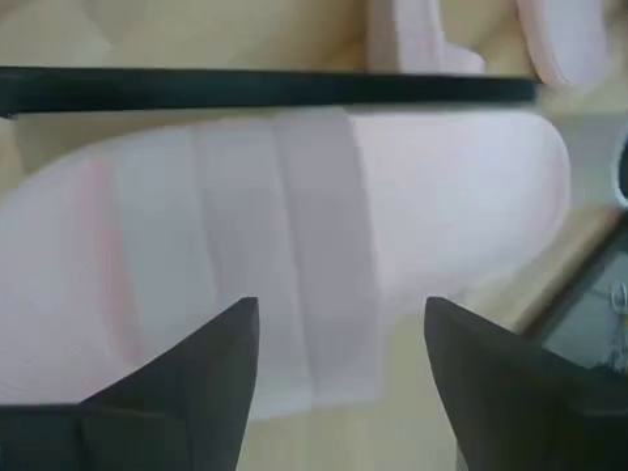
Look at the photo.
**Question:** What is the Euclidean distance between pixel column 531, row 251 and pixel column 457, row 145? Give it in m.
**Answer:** 0.067 m.

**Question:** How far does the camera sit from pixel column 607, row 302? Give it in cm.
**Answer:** 58.2 cm.

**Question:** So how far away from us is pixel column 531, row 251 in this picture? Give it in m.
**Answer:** 0.196 m.

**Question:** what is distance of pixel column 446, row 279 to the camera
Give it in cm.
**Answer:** 17.9 cm.

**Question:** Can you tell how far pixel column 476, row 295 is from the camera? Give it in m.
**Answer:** 0.467 m.

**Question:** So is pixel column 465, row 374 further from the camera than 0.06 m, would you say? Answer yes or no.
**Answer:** Yes.

